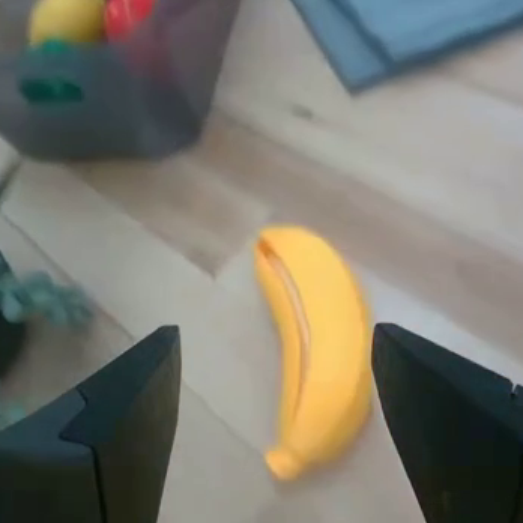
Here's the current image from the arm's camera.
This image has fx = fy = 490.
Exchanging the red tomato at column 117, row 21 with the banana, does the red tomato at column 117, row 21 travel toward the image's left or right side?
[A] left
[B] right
B
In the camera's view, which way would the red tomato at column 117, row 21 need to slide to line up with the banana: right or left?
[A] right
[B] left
A
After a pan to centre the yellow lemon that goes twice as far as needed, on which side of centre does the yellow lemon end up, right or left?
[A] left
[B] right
B
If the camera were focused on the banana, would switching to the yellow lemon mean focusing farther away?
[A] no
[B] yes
B
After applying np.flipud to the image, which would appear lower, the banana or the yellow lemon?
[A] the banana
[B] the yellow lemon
B
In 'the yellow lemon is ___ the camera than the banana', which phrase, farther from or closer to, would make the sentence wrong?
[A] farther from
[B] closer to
B
